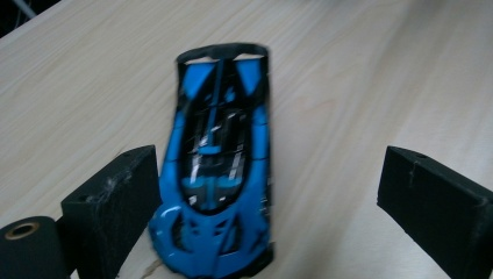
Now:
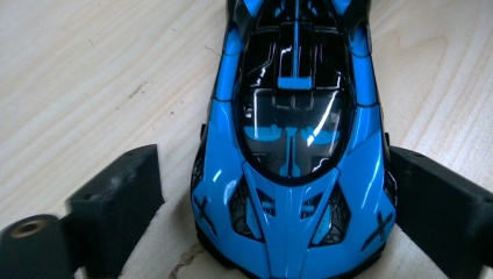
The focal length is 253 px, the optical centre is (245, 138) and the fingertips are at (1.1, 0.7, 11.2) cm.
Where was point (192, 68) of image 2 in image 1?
[157, 134]
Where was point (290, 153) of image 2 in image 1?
[209, 194]
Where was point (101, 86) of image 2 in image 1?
[94, 150]
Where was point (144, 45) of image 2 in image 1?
[125, 118]
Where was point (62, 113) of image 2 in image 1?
[65, 172]
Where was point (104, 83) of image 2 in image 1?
[96, 147]
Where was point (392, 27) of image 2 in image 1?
[299, 94]
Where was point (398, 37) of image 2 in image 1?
[302, 101]
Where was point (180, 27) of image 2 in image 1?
[151, 102]
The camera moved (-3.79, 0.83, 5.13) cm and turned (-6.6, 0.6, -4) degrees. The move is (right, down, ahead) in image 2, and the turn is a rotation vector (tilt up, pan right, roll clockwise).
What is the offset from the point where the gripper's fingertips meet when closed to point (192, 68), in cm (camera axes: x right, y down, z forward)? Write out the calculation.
In image 1: (157, 134)
Lens distortion: small
Without the rotation = (157, 134) rotated by (6.6, -0.6, 4) degrees = (155, 98)
Shift in x = 155 - 192 = -37 px
Pixels from centre = 155 - 245 = -90 px
Depth = (focal length · move right - pixels from centre · move ahead) / shift = (253 · (-3.79) - (-90) · 5.13) / (-37) = (-958.87 - (-461.7)) / (-37) = -497.17 / (-37) = 13.4 cm
Right of the camera = (x - centre x) · depth / focal length = (192 - 245) · 13.4 / 253 = -2.8 cm
Down from the camera = (y - centre y) · depth / focal length = (68 - 138) · 13.4 / 253 = -3.7 cm
Offset = (right, down, depth) - fingertips = (-2.8, -3.7, 13.4) - (1.1, 0.7, 11.2) = (-3.9, -4.4, 2.2) cm
Between the fingers? no
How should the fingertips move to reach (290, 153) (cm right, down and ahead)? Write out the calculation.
In image 1: (209, 194)
Lens distortion: small
Without the rotation = (209, 194) rotated by (6.6, -0.6, 4) degrees = (204, 161)
Shift in x = 204 - 290 = -86 px
Pixels from centre = 204 - 245 = -41 px
Depth = (focal length · move right - pixels from centre · move ahead) / shift = (253 · (-3.79) - (-41) · 5.13) / (-86) = (-958.87 - (-210.33)) / (-86) = -748.54 / (-86) = 8.7 cm
Right of the camera = (x - centre x) · depth / focal length = (290 - 245) · 8.7 / 253 = 1.5 cm
Down from the camera = (y - centre y) · depth / focal length = (153 - 138) · 8.7 / 253 = 0.5 cm
Offset = (right, down, depth) - fingertips = (1.5, 0.5, 8.7) - (1.1, 0.7, 11.2) = (0.4, -0.2, -2.5) cm
Between the fingers? yes
